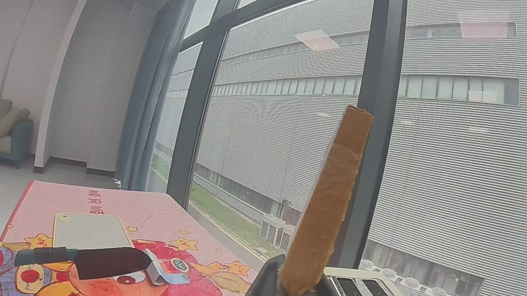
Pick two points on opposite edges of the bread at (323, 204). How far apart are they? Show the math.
True size ≈ 1.3 cm
Edges: (309, 199), (345, 214)
Size in pixels = √((345 − 309)² + (214 − 199)²) = 39 px
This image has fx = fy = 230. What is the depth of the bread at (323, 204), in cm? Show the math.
Distance = focal length × true size ÷ size in pixels = 230 × 1.3 ÷ 39 = 7.7 cm
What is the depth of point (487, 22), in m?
0.580
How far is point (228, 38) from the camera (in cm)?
175.9
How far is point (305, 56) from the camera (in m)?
1.105
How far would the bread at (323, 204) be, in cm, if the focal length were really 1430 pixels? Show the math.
Distance = focal length × true size ÷ size in pixels = 1430 × 1.3 ÷ 39 = 47.7 cm
